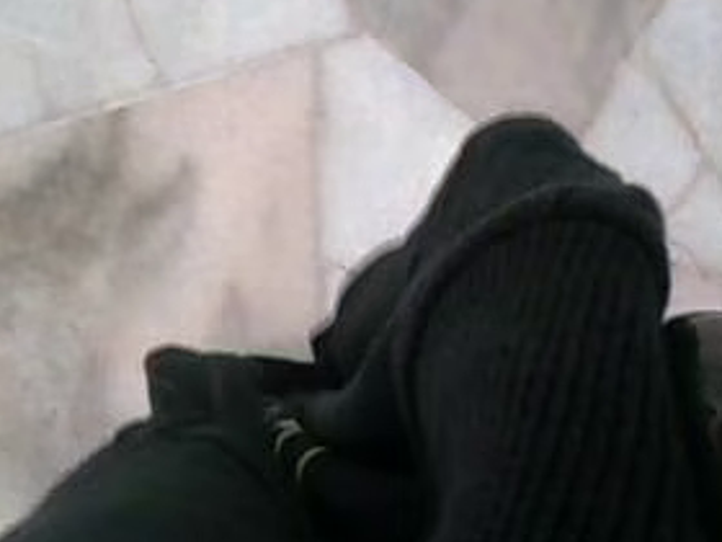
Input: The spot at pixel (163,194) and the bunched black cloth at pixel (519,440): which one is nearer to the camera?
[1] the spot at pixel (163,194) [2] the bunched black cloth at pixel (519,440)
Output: [2]
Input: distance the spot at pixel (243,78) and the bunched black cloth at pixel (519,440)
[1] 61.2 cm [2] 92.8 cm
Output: [1]
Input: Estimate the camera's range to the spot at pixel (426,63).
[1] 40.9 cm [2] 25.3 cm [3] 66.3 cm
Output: [3]
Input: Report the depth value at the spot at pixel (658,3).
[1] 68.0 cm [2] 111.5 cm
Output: [1]
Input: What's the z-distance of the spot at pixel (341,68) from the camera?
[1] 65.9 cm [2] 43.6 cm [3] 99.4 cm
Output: [1]
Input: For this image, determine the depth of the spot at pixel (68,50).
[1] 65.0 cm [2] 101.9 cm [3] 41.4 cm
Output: [1]
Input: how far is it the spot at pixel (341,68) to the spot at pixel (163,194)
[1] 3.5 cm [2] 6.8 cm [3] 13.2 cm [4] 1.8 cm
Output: [3]
